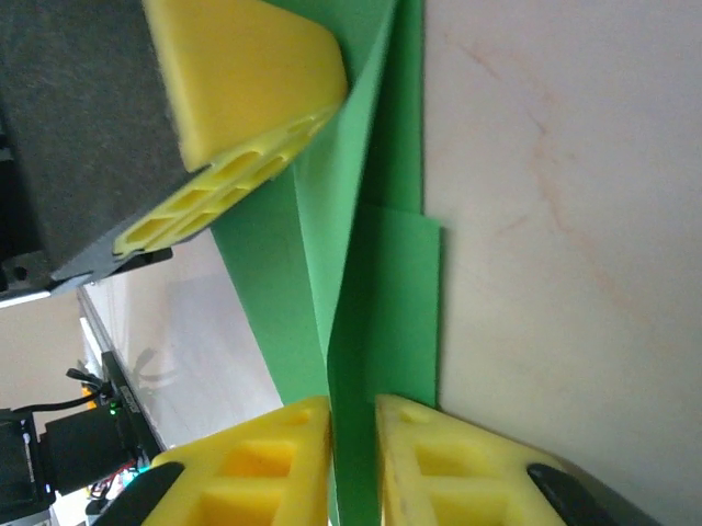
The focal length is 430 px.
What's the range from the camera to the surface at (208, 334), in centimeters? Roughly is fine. 20cm
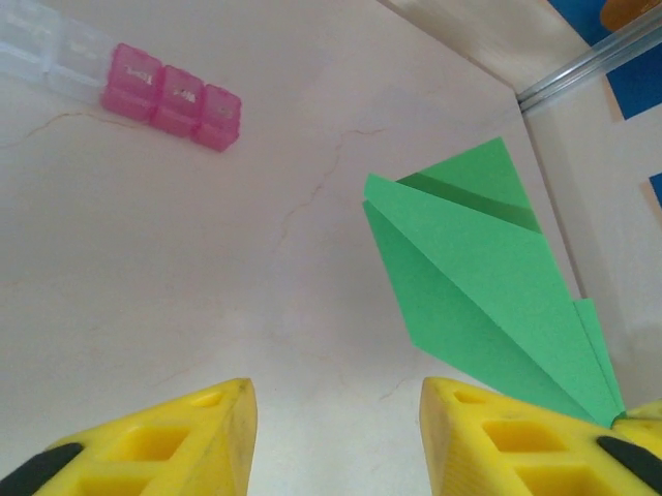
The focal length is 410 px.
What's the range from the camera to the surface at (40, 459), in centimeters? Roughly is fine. 6cm
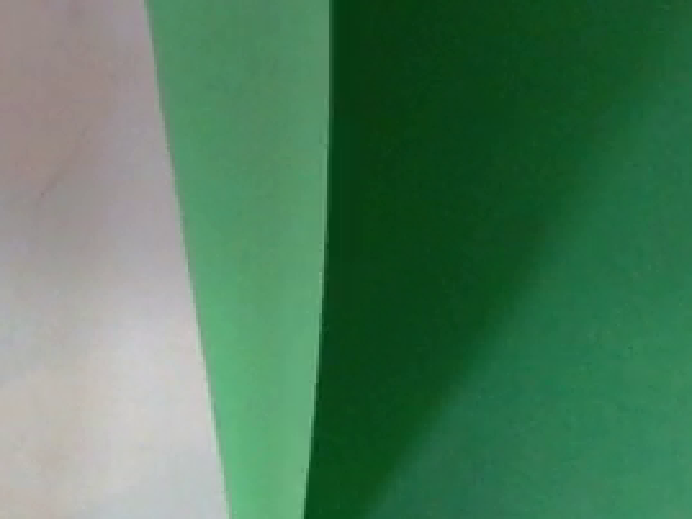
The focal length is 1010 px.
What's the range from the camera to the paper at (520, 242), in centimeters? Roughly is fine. 14cm
